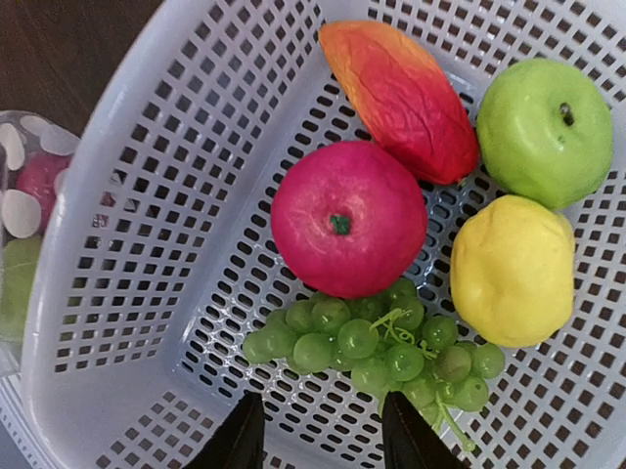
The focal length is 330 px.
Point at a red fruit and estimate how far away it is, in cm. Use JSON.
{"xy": [350, 220], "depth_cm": 12.6}
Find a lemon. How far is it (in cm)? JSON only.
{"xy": [512, 269], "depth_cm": 12.5}
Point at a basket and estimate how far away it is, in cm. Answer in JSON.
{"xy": [161, 268], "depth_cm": 16.5}
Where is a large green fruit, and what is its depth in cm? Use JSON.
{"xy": [544, 116], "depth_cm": 11.7}
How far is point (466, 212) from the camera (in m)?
0.19
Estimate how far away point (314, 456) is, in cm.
19.1
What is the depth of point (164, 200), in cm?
14.7
